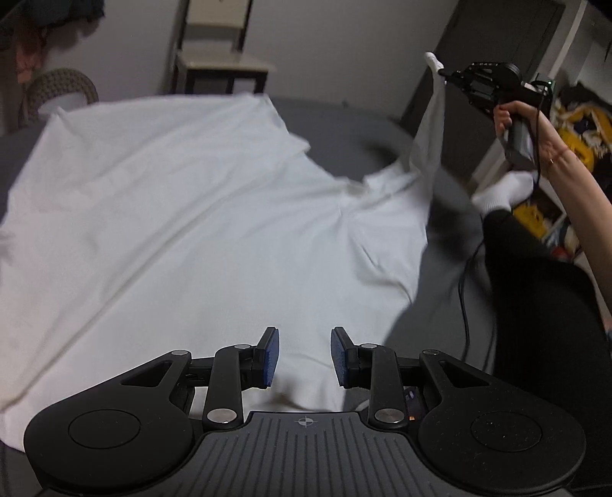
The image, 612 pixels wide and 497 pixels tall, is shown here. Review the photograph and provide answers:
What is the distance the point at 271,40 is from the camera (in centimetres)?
130.9

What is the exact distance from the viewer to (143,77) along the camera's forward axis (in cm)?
112.7

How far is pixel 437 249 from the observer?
1.239 feet

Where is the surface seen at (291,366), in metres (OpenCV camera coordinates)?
(-0.009, 0.075, 0.209)

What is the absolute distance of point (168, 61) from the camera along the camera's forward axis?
113.2 cm

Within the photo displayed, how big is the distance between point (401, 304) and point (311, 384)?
127mm

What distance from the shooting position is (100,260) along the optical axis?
0.212 metres

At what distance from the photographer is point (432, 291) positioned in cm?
31.4

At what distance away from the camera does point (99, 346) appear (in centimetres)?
17.0

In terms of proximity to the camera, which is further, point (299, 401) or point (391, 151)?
point (391, 151)

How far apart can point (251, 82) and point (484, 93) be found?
1.585 m

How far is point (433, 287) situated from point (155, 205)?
1.072ft

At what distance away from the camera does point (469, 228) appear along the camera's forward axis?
0.465 meters

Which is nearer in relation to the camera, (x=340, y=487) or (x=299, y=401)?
(x=340, y=487)

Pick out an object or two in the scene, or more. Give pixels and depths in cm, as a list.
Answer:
- white shirt (184,214): 27.6 cm

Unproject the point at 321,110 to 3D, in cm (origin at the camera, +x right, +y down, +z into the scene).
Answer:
(4.1, -37.4, 61.8)

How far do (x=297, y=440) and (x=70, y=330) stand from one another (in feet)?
0.698

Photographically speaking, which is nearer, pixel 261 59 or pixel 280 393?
pixel 280 393
